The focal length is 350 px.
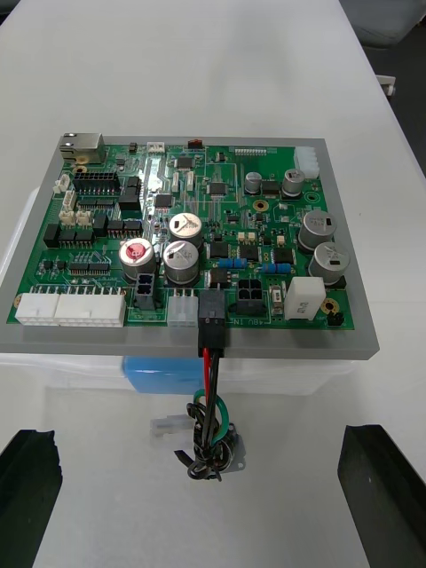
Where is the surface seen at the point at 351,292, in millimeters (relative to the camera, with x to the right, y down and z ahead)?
(74, 5, 180)

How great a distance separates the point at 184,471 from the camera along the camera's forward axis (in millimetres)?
273

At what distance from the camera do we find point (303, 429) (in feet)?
0.948

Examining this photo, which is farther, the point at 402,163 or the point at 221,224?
the point at 402,163

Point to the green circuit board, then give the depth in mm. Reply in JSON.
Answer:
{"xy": [178, 204], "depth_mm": 214}

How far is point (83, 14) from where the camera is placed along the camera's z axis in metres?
0.724

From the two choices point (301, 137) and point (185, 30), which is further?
point (185, 30)

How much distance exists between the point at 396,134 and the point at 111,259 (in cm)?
49.4

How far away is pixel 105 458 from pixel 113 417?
1.25 inches

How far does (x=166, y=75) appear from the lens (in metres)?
0.588

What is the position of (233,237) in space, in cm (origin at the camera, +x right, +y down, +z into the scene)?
(1.4, -2.6, 20.1)

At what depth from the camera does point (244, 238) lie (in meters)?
0.199

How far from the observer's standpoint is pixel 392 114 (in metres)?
0.531

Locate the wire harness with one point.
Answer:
(211, 403)

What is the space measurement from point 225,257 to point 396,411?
0.223 metres

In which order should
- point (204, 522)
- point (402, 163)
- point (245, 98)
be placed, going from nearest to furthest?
point (204, 522) → point (402, 163) → point (245, 98)

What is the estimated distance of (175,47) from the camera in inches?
25.31

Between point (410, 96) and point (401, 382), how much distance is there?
7.213 ft

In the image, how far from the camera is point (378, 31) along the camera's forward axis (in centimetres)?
127.9
